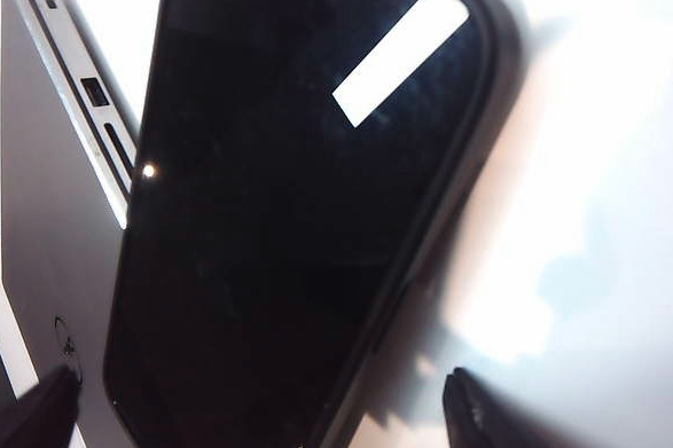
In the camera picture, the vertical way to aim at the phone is up.
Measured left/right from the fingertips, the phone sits 0.5 inches right.
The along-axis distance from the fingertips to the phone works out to 0.9 inches.
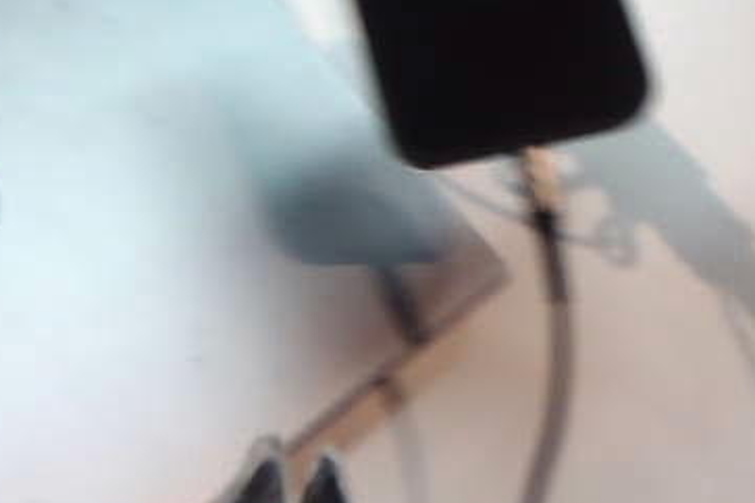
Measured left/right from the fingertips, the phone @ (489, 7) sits 1.5 inches right.
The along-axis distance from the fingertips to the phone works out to 7.4 inches.
